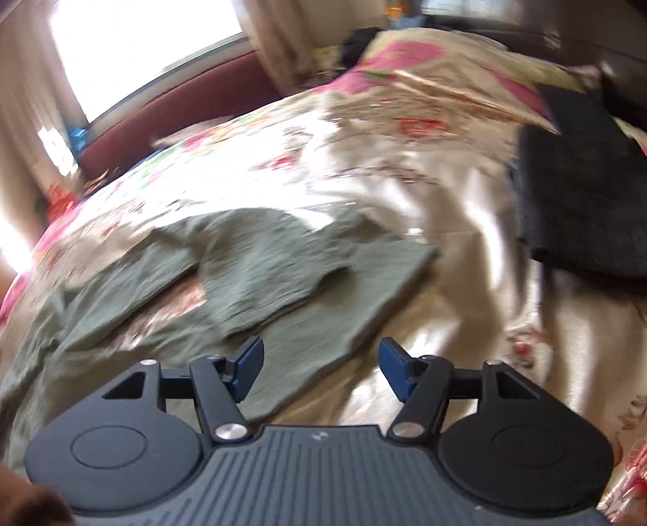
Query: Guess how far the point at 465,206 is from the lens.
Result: The point at 465,206 sits about 30.6 cm away.
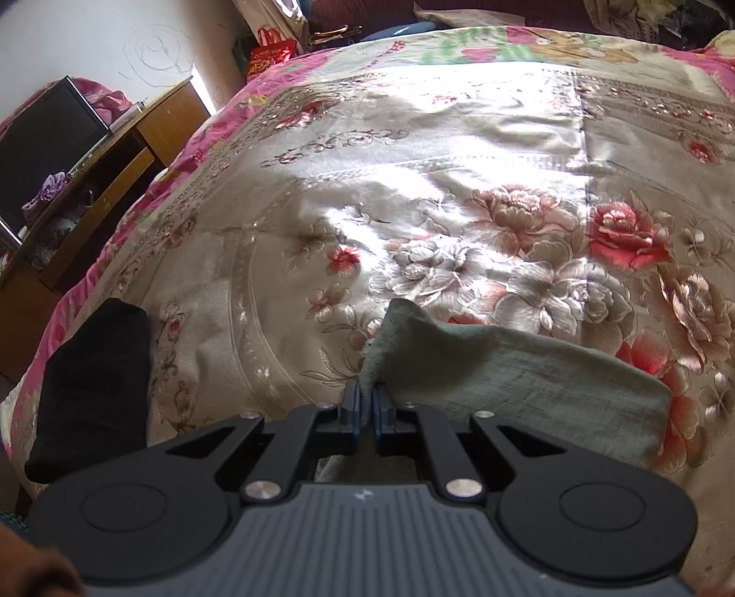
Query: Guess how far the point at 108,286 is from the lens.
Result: The point at 108,286 sits about 49.8 cm away.
